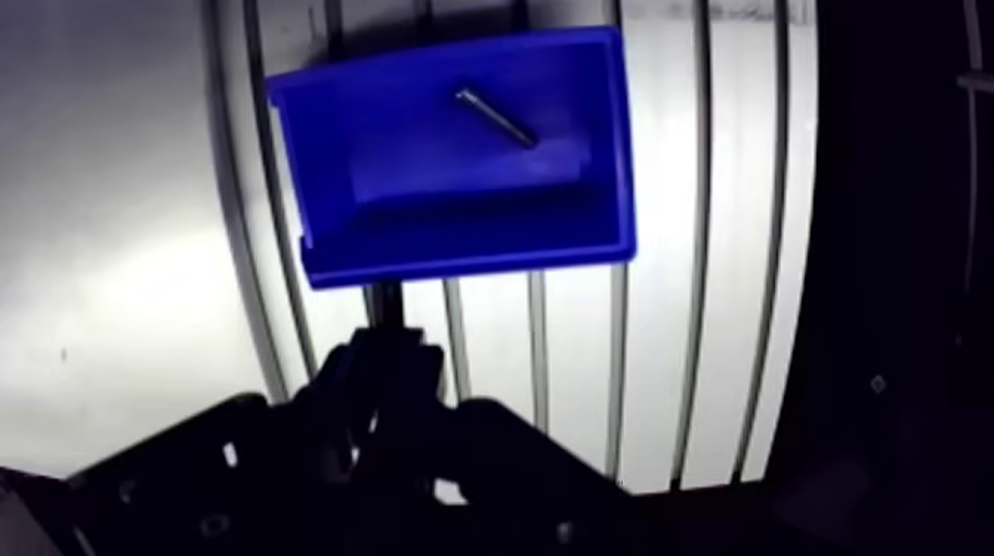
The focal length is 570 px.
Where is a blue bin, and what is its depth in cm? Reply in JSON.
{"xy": [432, 201], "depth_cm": 31.1}
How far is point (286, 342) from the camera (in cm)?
35.6
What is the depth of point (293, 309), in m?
0.346
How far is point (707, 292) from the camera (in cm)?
33.0
